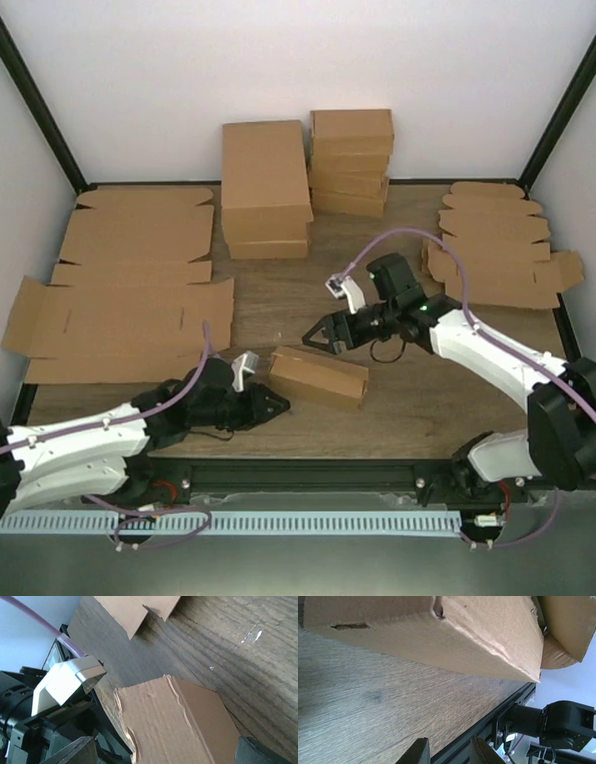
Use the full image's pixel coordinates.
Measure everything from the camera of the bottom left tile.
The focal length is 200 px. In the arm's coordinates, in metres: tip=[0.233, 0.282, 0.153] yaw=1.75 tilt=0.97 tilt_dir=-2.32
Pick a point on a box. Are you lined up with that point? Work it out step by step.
Box: pixel (179, 743)
Where the gripper would land if lowered vertically: (259, 741)
Offset right in the image ~ -0.020 m
Offset up in the image ~ 0.001 m
Image right, in the arm's axes = (cos(yaw), sin(yaw)) = (cos(1.75), sin(1.75)) = (-0.178, 0.984)
Image up, in the arm's axes = (-sin(yaw), cos(yaw)) = (-0.984, -0.178)
Move = offset right * image right + offset up * image up = -0.020 * (-0.178, 0.984) + 0.001 * (-0.984, -0.178) = (0.003, -0.020) m
New position = tip + move = (0.233, 0.282) + (0.003, -0.020) = (0.236, 0.262) m
Length of the move = sqrt(0.003**2 + (-0.020)**2) = 0.02022 m
Lined up (within 0.02 m)? 0.02022 >= 0.02, so no
